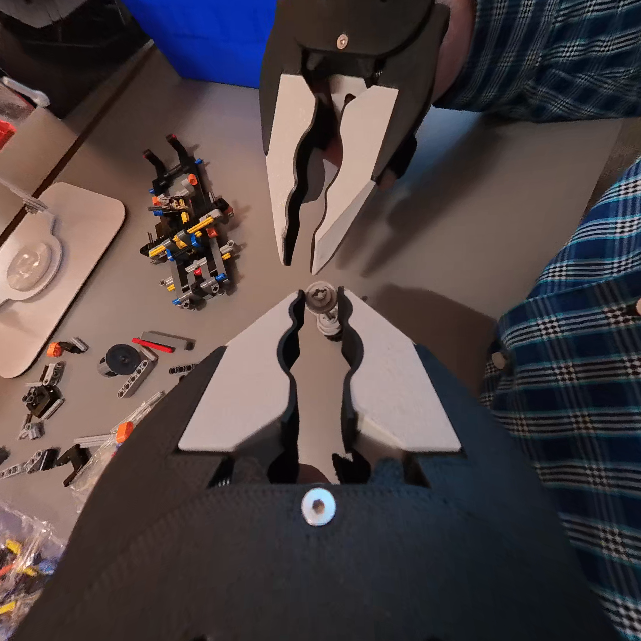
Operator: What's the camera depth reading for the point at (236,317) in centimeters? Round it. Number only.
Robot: 24
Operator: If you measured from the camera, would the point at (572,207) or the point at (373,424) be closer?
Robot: point at (373,424)
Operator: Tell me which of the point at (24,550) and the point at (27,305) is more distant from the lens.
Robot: point at (27,305)
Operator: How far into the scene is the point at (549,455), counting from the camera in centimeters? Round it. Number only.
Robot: 12
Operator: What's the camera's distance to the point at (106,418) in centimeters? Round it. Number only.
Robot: 24
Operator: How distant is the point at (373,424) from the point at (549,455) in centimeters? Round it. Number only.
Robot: 10
